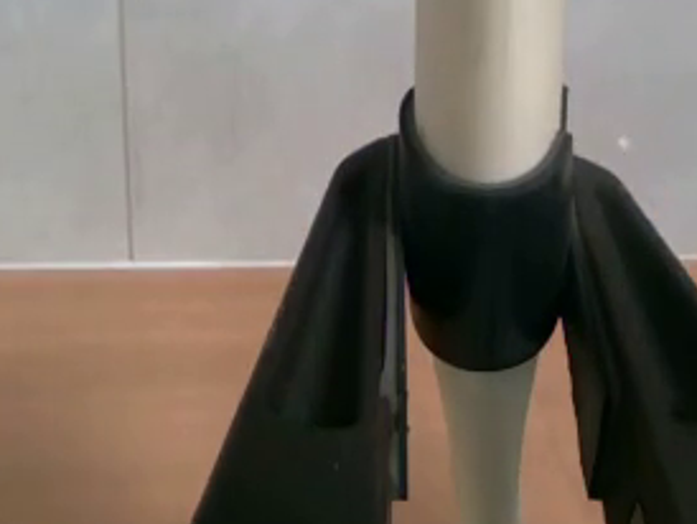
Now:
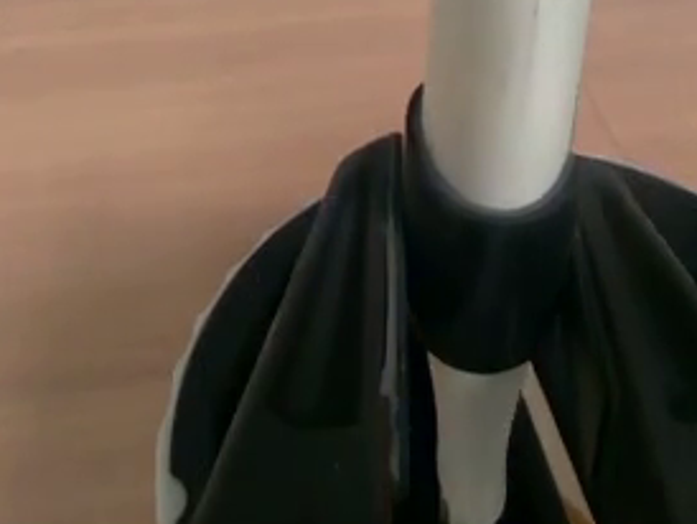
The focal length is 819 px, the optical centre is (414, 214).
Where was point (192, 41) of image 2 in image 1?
[219, 349]
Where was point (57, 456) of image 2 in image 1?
out of view
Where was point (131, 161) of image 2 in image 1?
[165, 461]
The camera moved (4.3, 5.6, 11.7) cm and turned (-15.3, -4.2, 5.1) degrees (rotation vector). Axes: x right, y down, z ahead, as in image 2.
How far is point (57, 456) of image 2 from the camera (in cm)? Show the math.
Same point in image 1: out of view, so can't triangulate
Depth by eye ~ 33.7 cm
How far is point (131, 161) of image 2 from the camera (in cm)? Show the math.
Same point in image 1: (165, 461)
Lens distortion: small
Corrected for the turn = (165, 461) rotated by (15.3, 4.2, -5.1) degrees = (251, 250)
Shift in x = 251 - 131 = 120 px
Pixels from centre = 251 - 414 = -163 px
Depth = (focal length * move right - pixels from centre * move ahead) / shift = (819 * 4.3 - (-163) * 11.7) / 120 = (3521.7 - (-1907.1)) / 120 = 5428.8 / 120 = 45.2 cm
